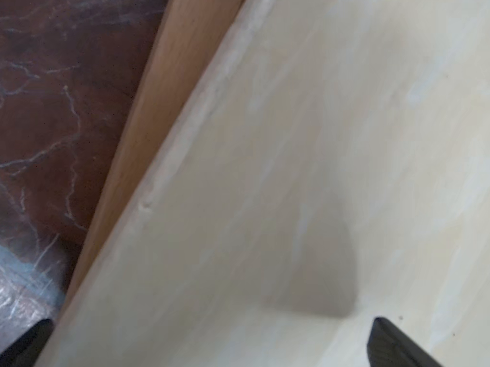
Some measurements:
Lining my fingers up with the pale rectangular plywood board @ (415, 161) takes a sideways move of 2.4 in to the right.
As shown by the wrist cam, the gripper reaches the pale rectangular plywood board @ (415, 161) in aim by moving up.
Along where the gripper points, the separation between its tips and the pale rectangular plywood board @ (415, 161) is 0.9 in.
